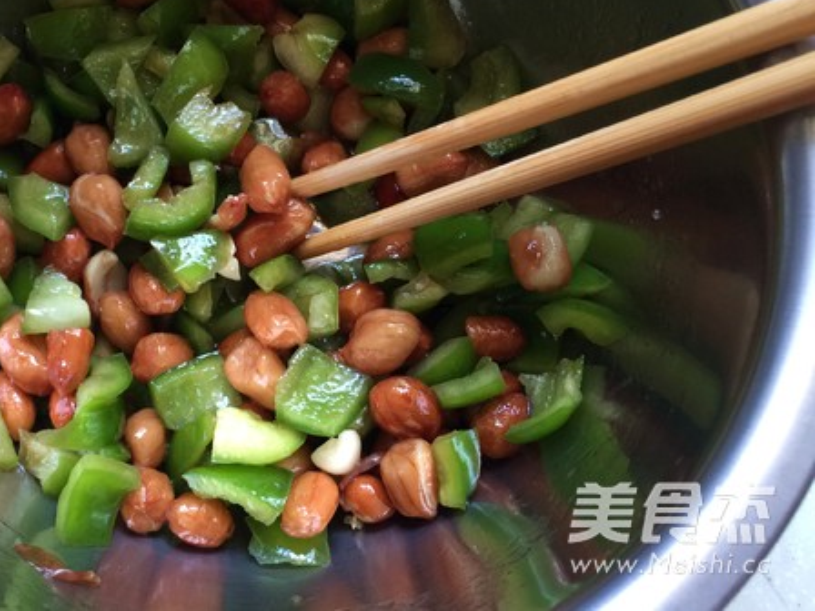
[request] Work out how far the roasted peanut located at <22, 357> is from the camera's viewpoint.
A: 34.4 centimetres B: 63.0 centimetres C: 115.3 centimetres D: 211.0 centimetres
[reply] A
[request] How far off is the mixed salad of peppers and peanuts from whoever took this picture?
A: 34.6 centimetres B: 68.1 centimetres
[reply] A
[request] What would the chopped green bell pepper located at <244, 488> measure tip to tip?
A: 2.0 centimetres B: 20.4 centimetres C: 4.4 centimetres D: 9.4 centimetres
[reply] A
[request] How long is the roasted peanut located at <22, 357>, as best you can tell?
[reply] 1.6 centimetres
